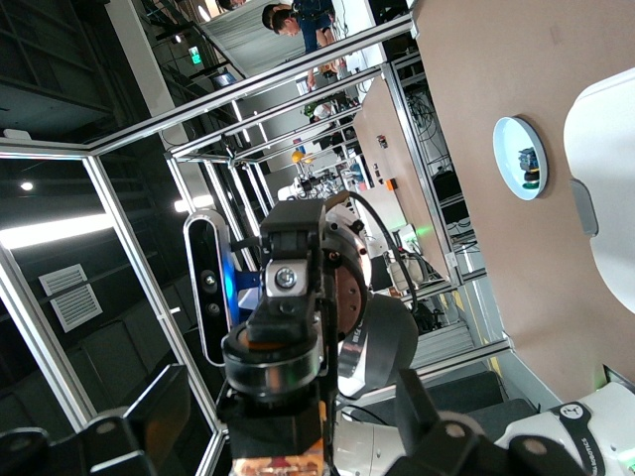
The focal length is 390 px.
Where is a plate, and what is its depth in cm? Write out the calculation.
Position in the image: (517, 141)
Endpoints: (507, 117), (534, 198)
Apparent size = sqrt((534 - 507)**2 + (198 - 117)**2) = 85 px
Actual size ~ 18.0 cm
Distance = focal length * actual size / apparent size = 390 * 18.0 / 85 = 82.6 cm
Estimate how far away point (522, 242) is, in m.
0.98
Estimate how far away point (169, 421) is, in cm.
13.2
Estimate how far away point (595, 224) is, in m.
0.40
